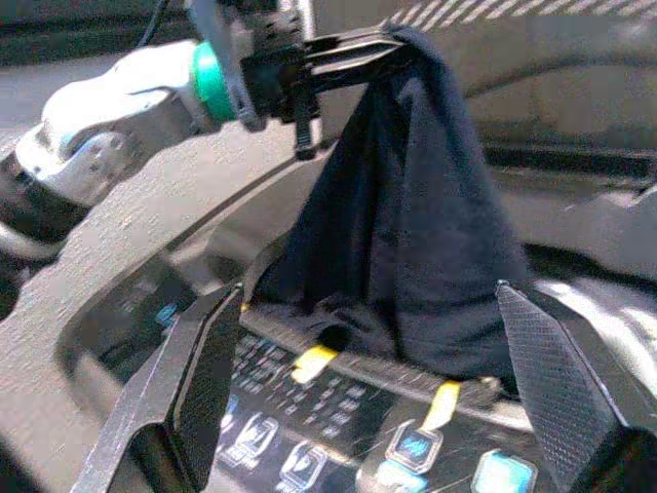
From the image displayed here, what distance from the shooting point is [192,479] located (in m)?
0.075

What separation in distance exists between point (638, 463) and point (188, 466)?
2.93 inches

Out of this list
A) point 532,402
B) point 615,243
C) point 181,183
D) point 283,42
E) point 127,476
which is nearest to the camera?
point 127,476

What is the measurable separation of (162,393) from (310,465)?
181mm

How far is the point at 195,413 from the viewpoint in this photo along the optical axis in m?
0.074

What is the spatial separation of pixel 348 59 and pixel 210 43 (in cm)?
7.8

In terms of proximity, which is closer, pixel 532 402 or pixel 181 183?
pixel 532 402

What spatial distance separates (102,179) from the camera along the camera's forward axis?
9.86 inches

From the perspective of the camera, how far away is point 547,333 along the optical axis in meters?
0.086

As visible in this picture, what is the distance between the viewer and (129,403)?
0.226 feet

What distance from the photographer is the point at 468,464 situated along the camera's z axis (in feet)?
0.686

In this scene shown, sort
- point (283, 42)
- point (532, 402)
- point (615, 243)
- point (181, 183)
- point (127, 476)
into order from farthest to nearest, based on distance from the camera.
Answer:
point (181, 183), point (615, 243), point (283, 42), point (532, 402), point (127, 476)

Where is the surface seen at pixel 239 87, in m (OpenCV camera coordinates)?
(-0.049, -0.084, 0.226)

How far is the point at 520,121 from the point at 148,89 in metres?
0.359

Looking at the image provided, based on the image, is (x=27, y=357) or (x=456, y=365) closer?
(x=456, y=365)

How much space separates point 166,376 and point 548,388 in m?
0.074

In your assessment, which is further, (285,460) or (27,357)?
(27,357)

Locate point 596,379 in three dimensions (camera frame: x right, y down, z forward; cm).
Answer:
(4.5, 2.3, 7.0)

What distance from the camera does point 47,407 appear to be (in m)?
0.484

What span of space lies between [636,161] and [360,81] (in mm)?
281

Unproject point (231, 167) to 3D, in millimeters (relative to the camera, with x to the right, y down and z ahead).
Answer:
(-148, -112, 631)

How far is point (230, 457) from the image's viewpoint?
234mm

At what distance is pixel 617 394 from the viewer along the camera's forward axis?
0.220ft
